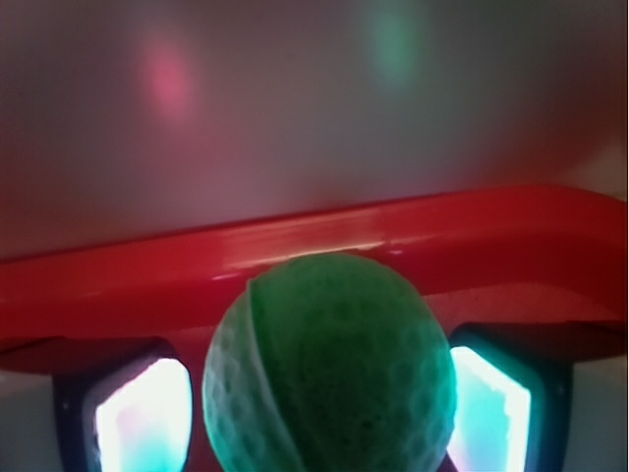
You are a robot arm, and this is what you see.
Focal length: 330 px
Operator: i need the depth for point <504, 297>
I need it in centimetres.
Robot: The depth is 7.7 cm.
